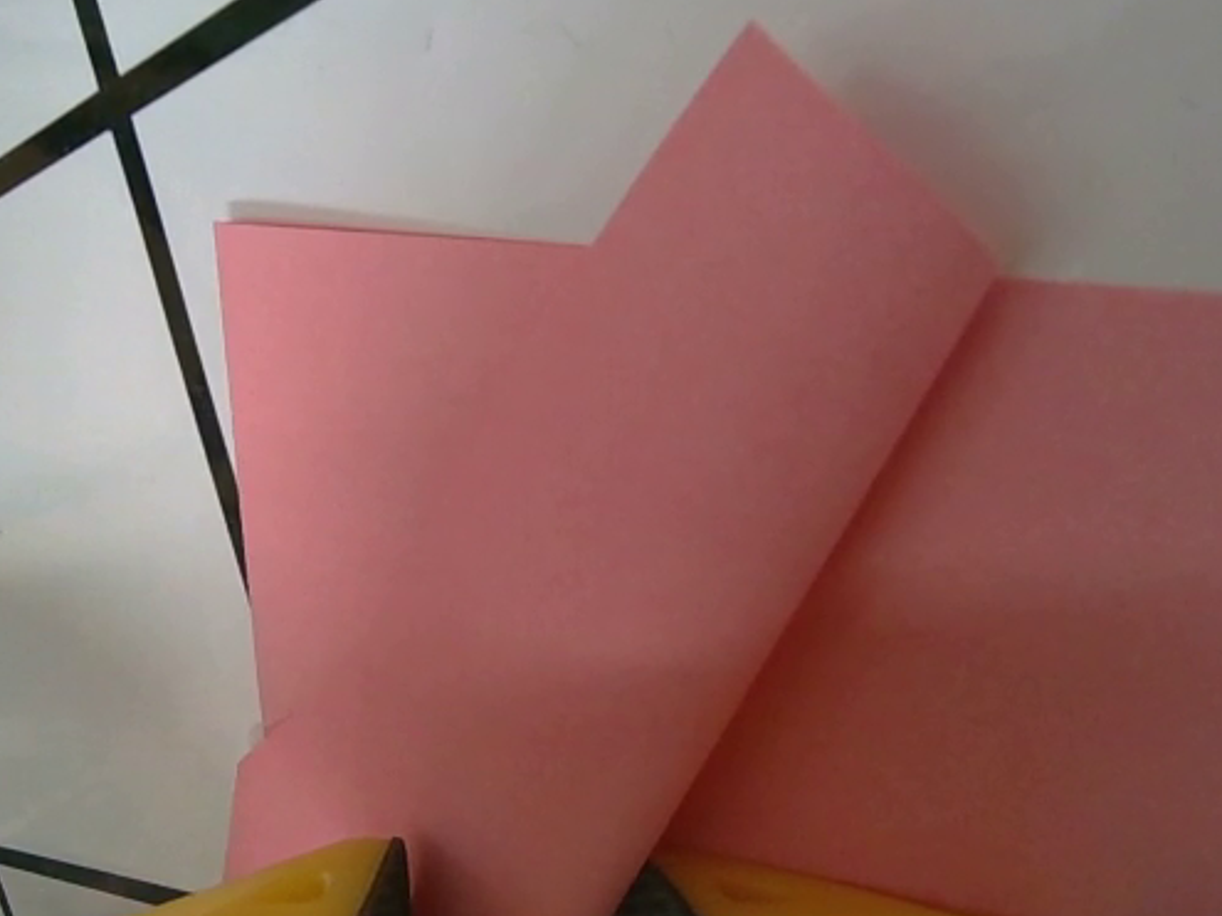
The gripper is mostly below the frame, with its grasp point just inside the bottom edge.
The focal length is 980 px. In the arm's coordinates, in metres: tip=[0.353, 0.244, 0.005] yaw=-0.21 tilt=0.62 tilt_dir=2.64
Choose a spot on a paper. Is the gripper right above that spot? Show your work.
Paper: pixel (536, 564)
Going straight down, the gripper lands at: (531, 884)
Error right in the picture: about 0.004 m
Error up in the picture: about 0.035 m
Picture right, in the arm's axes = (cos(yaw), sin(yaw)) = (cos(-0.21), sin(-0.21)) = (0.978, -0.208)
Picture up, in the arm's axes = (-sin(yaw), cos(yaw)) = (0.208, 0.978)
Move = error right * picture right + error up * picture up = 0.004 * (0.978, -0.208) + 0.035 * (0.208, 0.978) = (0.011, 0.033) m
Goal = tip + move = (0.353, 0.244) + (0.011, 0.033) = (0.364, 0.277) m
Distance to move = sqrt(0.011^2 + 0.033^2) = 0.035 m
Lined up (within 0.02 m)? 0.035 >= 0.02, so no
